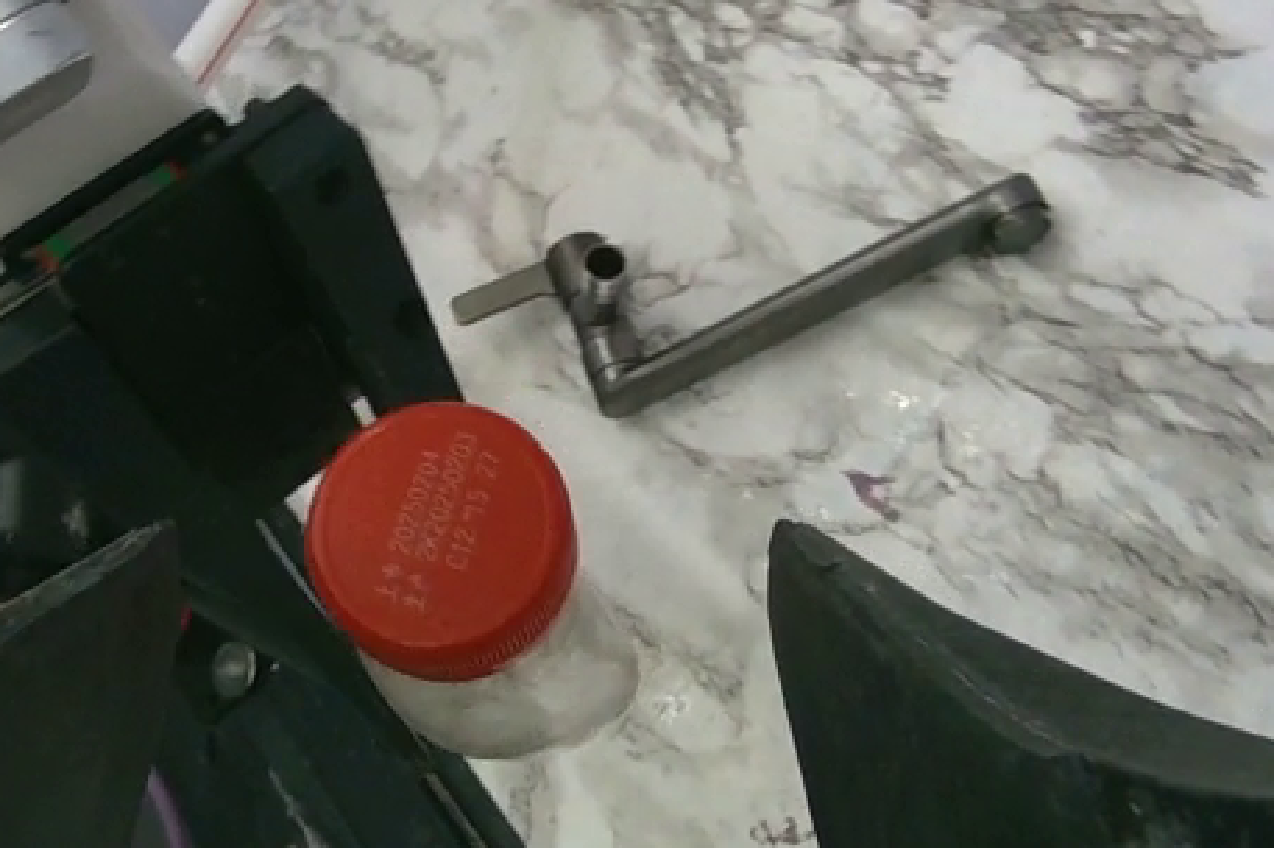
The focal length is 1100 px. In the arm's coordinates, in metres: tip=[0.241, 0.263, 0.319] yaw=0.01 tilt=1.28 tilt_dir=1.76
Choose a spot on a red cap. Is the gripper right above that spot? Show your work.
Red cap: pixel (441, 539)
Where the gripper would land: (482, 551)
Offset right in the picture ≈ -0.006 m
Offset up in the picture ≈ 0.002 m
Picture right, in the arm's axes = (cos(yaw), sin(yaw)) = (cos(0.01), sin(0.01)) = (1.000, 0.010)
Picture up, in the arm's axes = (-sin(yaw), cos(yaw)) = (-0.010, 1.000)
Move = offset right × picture right + offset up × picture up = -0.006 × (1.000, 0.010) + 0.002 × (-0.010, 1.000) = (-0.006, 0.002) m
Target = tip + move = (0.241, 0.263) + (-0.006, 0.002) = (0.235, 0.265) m
Length of the move = √((-0.006)² + 0.002²) = 0.006 m
Lined up (within 0.02 m)? 0.006 < 0.02, so yes
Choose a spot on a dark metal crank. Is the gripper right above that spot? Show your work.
Dark metal crank: pixel (809, 302)
Where the gripper would land: (482, 551)
Offset right in the picture ≈ -0.022 m, after correcting for the viewing angle (in raw pixels, the point is right of the landing spot)
Offset up in the picture ≈ 0.157 m
Picture right, in the arm's axes = (cos(yaw), sin(yaw)) = (cos(0.01), sin(0.01)) = (1.000, 0.010)
Picture up, in the arm's axes = (-sin(yaw), cos(yaw)) = (-0.010, 1.000)
Move = offset right × picture right + offset up × picture up = -0.022 × (1.000, 0.010) + 0.157 × (-0.010, 1.000) = (-0.024, 0.157) m
Target = tip + move = (0.241, 0.263) + (-0.024, 0.157) = (0.217, 0.420) m
Length of the move = √((-0.024)² + 0.157²) = 0.159 m
Lined up (within 0.02 m)? 0.159 ≥ 0.02, so no
